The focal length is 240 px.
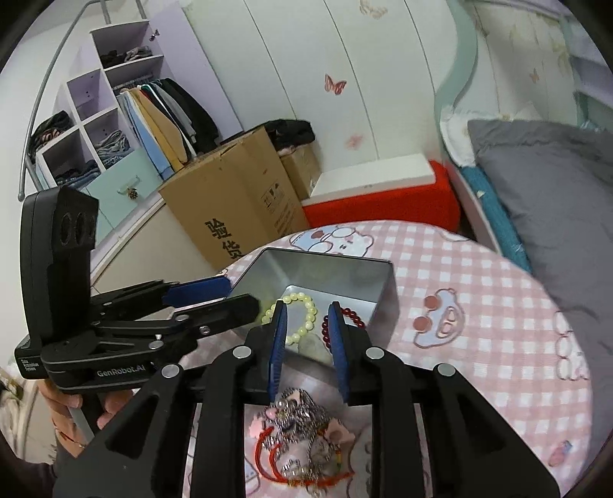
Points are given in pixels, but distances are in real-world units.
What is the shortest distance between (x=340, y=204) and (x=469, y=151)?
684 millimetres

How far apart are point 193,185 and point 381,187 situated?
32.28 inches

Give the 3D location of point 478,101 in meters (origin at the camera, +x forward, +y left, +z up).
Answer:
(0.812, -0.913, 0.781)

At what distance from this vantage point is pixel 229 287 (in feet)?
0.62

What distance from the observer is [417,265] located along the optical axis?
0.24m

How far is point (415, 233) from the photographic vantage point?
27.7 cm

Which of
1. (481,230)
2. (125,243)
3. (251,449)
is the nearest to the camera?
(251,449)

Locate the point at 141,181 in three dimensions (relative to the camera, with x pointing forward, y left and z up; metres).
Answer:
(0.892, 0.771, 0.322)

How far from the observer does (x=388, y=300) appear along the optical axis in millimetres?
169

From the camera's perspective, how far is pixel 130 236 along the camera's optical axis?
2.560ft

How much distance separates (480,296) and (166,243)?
3.587ft

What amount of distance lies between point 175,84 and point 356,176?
119.0cm

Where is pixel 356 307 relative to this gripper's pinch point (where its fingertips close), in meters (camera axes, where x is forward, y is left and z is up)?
(0.104, -0.051, -0.023)

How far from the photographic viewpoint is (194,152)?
3.598 ft

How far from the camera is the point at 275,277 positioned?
0.895 ft

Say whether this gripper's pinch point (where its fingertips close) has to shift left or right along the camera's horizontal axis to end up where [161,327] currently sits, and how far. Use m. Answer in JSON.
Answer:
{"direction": "left", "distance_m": 0.070}

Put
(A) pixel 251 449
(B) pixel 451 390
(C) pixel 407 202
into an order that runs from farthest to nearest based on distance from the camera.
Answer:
(C) pixel 407 202 → (A) pixel 251 449 → (B) pixel 451 390

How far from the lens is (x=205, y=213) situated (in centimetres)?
88.9

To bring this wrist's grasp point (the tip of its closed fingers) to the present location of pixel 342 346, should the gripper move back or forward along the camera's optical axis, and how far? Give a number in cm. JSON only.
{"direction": "back", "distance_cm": 4.6}

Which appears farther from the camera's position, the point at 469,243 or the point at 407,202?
the point at 407,202

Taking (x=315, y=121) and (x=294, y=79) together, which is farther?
(x=315, y=121)

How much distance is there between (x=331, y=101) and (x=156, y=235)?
109.6cm

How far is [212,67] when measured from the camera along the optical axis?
3.359 ft

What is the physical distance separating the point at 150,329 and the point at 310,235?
0.29 m

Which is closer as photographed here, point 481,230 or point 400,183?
point 481,230

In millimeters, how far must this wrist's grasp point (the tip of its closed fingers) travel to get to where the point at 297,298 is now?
139

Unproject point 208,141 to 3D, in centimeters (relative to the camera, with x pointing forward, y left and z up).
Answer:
(119.1, 56.0, 62.8)
